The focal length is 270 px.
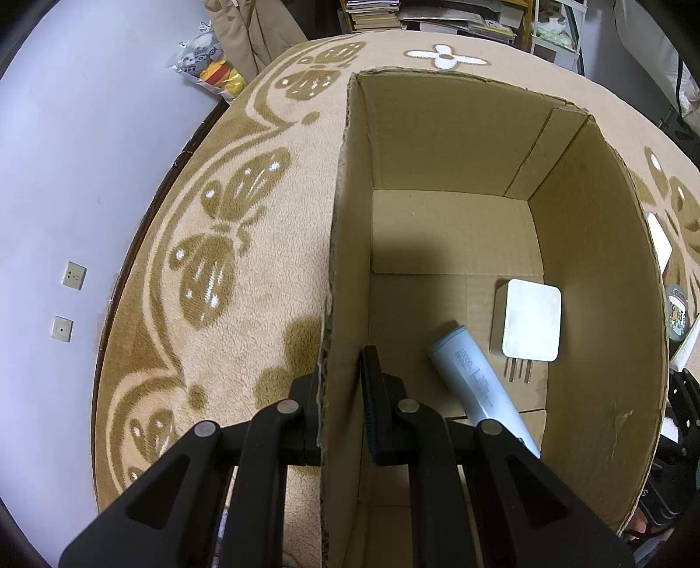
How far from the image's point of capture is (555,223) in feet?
0.479

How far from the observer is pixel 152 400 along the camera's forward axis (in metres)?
0.209

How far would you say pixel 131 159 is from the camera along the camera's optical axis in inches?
26.75

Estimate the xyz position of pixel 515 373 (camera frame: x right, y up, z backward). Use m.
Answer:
(0.115, -0.061, -0.152)

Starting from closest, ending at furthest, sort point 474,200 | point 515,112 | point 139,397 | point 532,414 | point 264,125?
point 515,112 → point 532,414 → point 474,200 → point 139,397 → point 264,125

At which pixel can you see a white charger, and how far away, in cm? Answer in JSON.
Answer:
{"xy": [529, 321], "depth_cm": 13.9}

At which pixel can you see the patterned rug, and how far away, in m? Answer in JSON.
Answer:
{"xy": [245, 262], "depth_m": 0.223}

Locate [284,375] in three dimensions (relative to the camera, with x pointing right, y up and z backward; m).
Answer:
(-0.045, -0.066, -0.185)

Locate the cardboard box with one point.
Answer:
(582, 271)

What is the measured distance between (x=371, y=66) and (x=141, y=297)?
1.339ft

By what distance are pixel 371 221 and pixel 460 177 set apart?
0.075 meters

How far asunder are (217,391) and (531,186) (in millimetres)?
301

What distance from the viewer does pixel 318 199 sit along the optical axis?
0.221 meters

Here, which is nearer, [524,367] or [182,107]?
[524,367]

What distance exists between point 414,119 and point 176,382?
28.5cm

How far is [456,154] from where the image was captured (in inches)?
5.91

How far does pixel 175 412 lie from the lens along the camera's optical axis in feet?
0.655

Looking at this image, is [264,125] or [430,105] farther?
[264,125]

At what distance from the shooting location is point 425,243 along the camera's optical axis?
18.5cm

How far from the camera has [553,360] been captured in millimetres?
143

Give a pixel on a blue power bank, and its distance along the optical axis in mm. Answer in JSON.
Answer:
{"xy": [477, 385], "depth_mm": 132}
